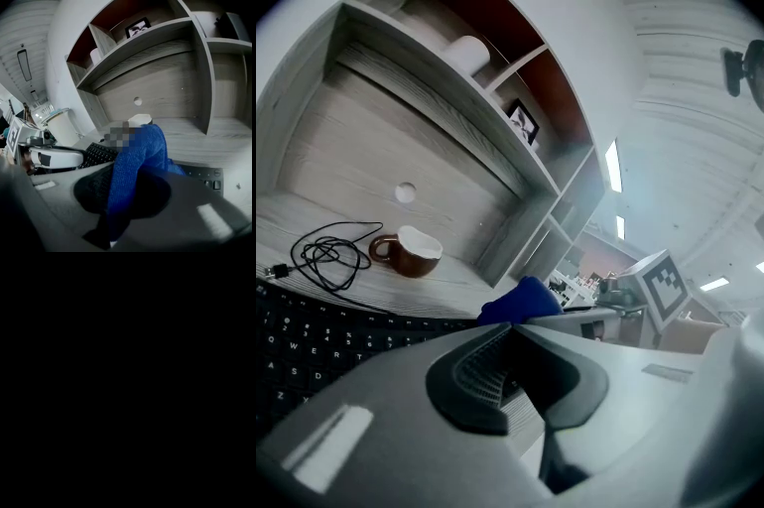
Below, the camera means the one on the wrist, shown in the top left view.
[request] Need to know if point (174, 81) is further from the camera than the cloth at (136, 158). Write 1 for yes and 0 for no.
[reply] 1
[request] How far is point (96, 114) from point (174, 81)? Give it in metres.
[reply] Approx. 0.522m
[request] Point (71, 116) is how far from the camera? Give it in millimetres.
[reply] Approx. 1390mm
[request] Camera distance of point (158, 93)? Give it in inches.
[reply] Approx. 12.6in
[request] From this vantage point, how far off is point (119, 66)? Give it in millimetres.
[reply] Approx. 313mm
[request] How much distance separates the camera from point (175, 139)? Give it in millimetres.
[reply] Approx. 224mm
